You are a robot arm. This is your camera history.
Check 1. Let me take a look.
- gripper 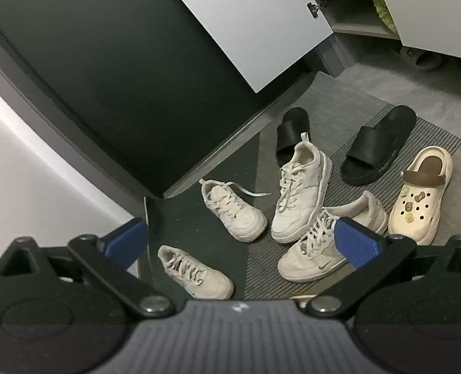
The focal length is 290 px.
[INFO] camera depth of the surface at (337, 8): 35 inches
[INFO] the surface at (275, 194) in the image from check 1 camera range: 35 inches
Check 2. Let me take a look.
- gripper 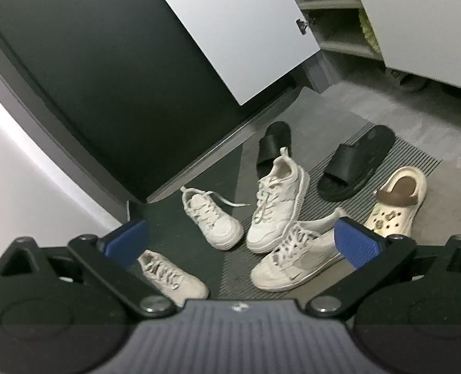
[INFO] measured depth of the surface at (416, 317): 2 inches
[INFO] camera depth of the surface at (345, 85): 41 inches
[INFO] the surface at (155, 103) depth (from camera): 45 inches
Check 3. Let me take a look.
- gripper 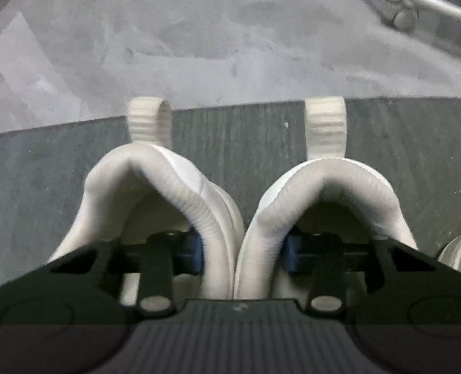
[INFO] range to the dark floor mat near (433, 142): 10 inches
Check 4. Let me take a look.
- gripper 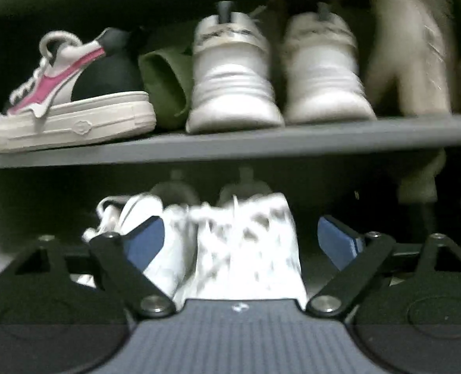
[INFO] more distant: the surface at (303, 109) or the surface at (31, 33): The surface at (31, 33)
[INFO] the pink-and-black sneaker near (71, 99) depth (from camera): 8 inches
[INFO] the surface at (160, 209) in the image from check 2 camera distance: 47 inches
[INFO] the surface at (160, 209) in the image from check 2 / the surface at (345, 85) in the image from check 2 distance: 36 inches
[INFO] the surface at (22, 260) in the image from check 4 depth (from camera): 3 inches
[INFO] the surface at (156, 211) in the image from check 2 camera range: 47 inches
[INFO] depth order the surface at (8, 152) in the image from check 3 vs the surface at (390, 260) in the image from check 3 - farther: The surface at (8, 152) in the image from check 3
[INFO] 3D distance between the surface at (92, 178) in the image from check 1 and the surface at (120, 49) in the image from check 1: 19 inches
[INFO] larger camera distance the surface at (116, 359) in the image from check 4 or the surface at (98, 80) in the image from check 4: The surface at (98, 80) in the image from check 4
